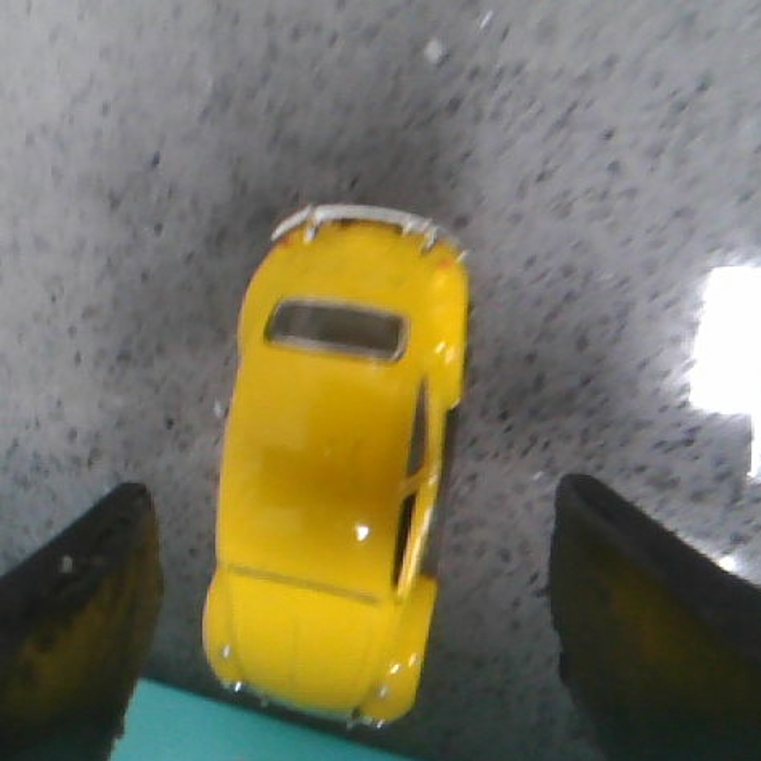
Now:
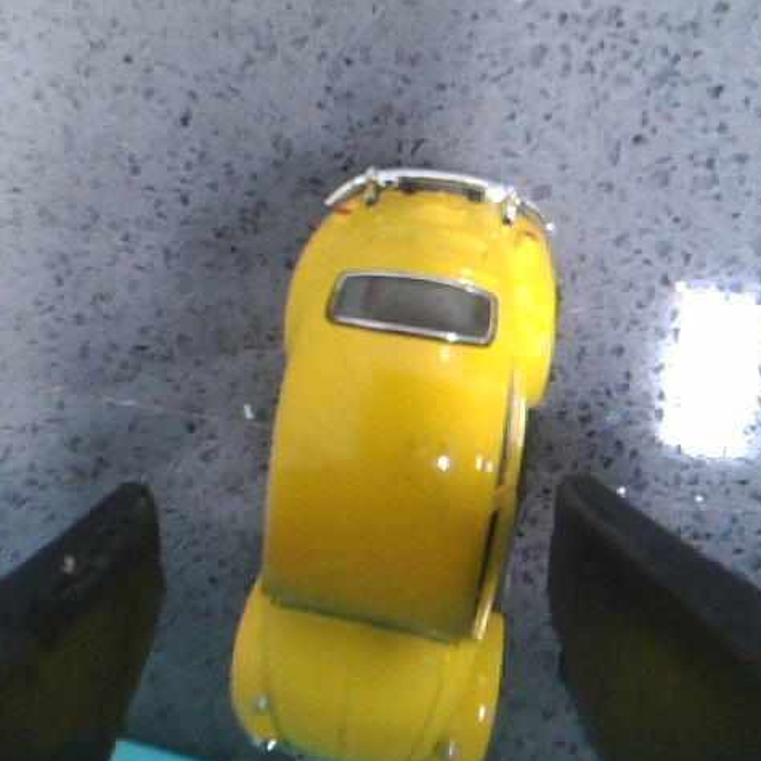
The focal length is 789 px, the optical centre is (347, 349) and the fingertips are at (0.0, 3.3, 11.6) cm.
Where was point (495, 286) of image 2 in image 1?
[406, 310]
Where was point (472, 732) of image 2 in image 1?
[403, 678]
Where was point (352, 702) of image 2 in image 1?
[299, 652]
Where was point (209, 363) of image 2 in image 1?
[183, 369]
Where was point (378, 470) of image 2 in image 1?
[308, 465]
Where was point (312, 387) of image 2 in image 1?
[254, 399]
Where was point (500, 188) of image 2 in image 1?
[418, 223]
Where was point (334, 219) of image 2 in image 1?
[276, 253]
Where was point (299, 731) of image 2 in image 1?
[258, 675]
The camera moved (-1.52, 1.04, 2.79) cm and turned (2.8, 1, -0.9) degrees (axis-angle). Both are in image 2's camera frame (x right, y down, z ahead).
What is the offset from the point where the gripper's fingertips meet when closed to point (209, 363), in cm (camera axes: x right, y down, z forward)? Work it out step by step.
Match in image 1: (183, 369)
Lens distortion: small
Corrected for the turn = (183, 369) rotated by (-2.8, -1, 0.9) degrees = (168, 405)
Shift in y = 405 − 363 = 42 px
Pixels from centre = 405 − 349 = 56 px
Depth = (focal length × move down − pixels from centre × move ahead) / shift = (789 × 1.04 − 56 × 2.79) / 42 = (820.56 − 156.24) / 42 = 664.32 / 42 = 15.8 cm
Right of the camera = (x − centre x) × depth / focal length = (209 − 347) × 15.8 / 789 = -2.8 cm
Down from the camera = (y − centre y) × depth / focal length = (363 − 349) × 15.8 / 789 = 0.3 cm
From the fingertips = (right, down, depth) − fingertips = (-2.8, 0.3, 15.8) − (0.0, 3.3, 11.6) = (-2.8, -3.0, 4.2) cm
If I closed now, would that point be between the fingertips? no
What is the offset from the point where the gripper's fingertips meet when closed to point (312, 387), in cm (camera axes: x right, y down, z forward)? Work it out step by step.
Match in image 1: (254, 399)
Lens distortion: small
Corrected for the turn = (254, 399) rotated by (-2.8, -1, 0.9) degrees = (238, 436)
Shift in x = 238 − 312 = -74 px
Pixels from centre = 238 − 347 = -109 px
Depth = (focal length × move right − pixels from centre × move ahead) / shift = (789 × (-1.52) − (-109) × 2.79) / (-74) = (-1199.28 − (-304.11)) / (-74) = -895.17 / (-74) = 12.1 cm
Right of the camera = (x − centre x) × depth / focal length = (312 − 347) × 12.1 / 789 = -0.5 cm
Down from the camera = (y − centre y) × depth / focal length = (387 − 349) × 12.1 / 789 = 0.6 cm
From the fingertips = (right, down, depth) − fingertips = (-0.5, 0.6, 12.1) − (0.0, 3.3, 11.6) = (-0.5, -2.7, 0.5) cm
If I closed now, would that point be between the fingertips? no
